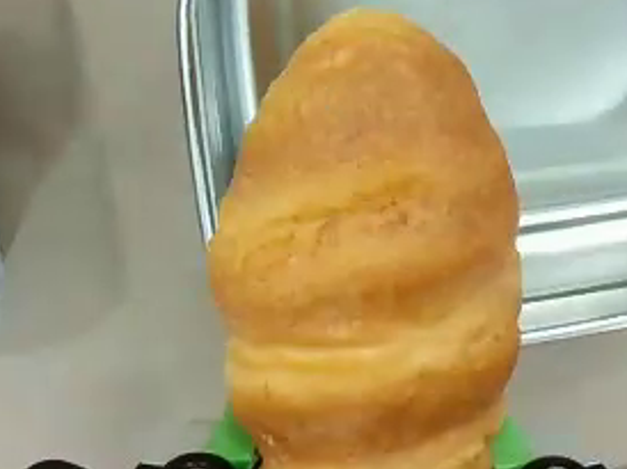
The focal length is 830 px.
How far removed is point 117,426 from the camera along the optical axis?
0.296 m

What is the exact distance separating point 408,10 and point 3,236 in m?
0.147

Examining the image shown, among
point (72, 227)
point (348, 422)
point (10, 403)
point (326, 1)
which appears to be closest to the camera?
point (348, 422)

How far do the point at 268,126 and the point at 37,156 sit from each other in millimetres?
159

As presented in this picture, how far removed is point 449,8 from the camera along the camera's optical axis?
0.234 meters

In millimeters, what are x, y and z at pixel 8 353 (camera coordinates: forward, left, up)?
(277, 107, -43)

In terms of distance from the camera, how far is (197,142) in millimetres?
187

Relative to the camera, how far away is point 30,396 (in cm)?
28.6

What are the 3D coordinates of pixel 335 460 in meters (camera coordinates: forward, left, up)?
(0.105, -0.003, -0.029)

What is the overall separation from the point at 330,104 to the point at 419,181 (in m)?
0.015

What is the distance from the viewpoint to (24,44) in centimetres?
22.9

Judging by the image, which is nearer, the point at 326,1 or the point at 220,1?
the point at 220,1

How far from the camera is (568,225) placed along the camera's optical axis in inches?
10.16

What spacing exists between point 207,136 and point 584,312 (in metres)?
0.119

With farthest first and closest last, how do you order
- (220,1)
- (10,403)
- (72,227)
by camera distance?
(10,403) > (72,227) > (220,1)

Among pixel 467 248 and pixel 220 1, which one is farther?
pixel 220 1

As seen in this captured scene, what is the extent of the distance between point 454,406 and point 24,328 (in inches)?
8.10

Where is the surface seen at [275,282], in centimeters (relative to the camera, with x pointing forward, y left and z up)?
(10.4, 0.5, -0.6)

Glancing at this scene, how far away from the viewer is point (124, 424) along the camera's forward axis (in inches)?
11.62

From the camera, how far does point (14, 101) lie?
237 mm

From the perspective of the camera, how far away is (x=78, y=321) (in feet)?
0.898
